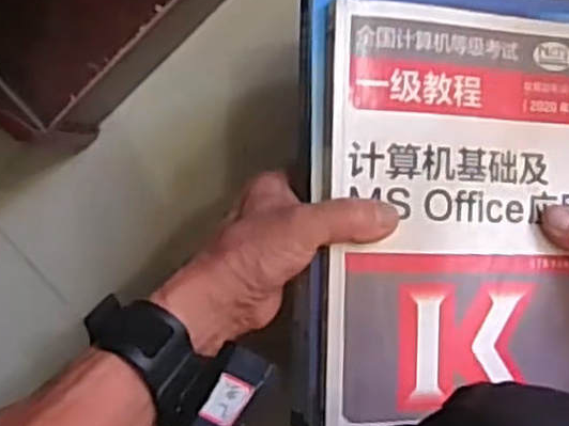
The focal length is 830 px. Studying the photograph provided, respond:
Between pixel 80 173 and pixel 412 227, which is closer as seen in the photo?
pixel 412 227

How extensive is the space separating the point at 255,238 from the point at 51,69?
0.638 feet

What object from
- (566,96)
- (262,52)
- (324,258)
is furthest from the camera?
(262,52)

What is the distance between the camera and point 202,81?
0.646 metres

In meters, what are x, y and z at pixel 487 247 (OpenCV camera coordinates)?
(0.125, 0.021, 0.508)

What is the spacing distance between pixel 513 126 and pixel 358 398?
0.194 meters

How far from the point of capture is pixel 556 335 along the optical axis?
52.9cm

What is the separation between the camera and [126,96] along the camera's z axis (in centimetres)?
64.9

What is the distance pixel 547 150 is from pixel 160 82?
29.9cm

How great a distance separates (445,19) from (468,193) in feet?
0.350

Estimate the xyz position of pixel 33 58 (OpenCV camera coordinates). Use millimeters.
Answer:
(-166, -103, 546)

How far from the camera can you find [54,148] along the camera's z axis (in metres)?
0.656

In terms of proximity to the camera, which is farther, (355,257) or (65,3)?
(65,3)

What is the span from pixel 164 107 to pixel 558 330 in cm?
33.5

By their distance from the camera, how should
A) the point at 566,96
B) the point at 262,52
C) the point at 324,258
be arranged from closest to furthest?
1. the point at 324,258
2. the point at 566,96
3. the point at 262,52

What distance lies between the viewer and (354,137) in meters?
0.482

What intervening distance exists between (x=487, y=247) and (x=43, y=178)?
1.168 feet

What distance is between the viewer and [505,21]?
513 millimetres

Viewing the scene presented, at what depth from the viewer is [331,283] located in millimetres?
477

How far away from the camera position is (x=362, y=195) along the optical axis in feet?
1.591

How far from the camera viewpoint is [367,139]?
483 millimetres

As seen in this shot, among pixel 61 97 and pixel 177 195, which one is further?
pixel 177 195

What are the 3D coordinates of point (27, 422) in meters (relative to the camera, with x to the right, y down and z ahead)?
(-0.115, 0.094, 0.373)
